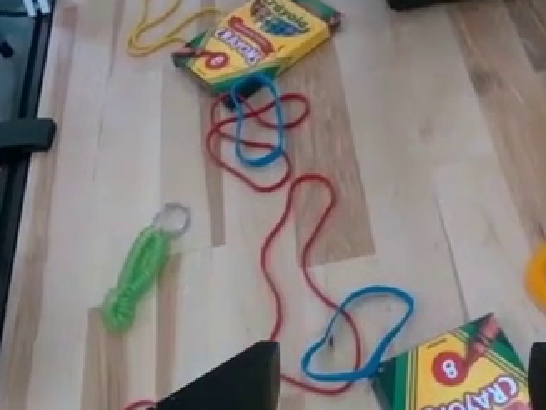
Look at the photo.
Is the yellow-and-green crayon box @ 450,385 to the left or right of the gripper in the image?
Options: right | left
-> right
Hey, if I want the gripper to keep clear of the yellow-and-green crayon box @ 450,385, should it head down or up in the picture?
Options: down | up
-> up
